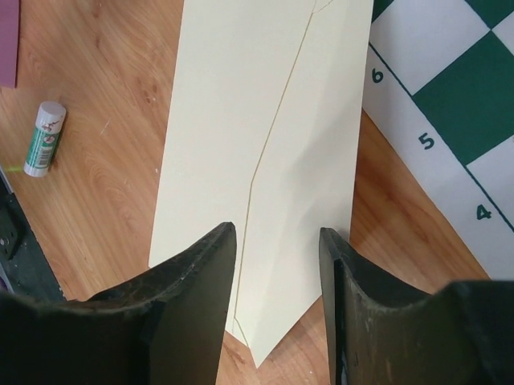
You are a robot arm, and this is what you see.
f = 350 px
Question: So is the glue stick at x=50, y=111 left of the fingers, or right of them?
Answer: Left

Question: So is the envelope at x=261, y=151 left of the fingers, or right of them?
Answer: Left

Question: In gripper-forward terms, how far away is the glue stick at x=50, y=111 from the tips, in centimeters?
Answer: 16.4 centimeters

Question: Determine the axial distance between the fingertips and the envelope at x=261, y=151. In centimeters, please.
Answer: 6.2 centimeters

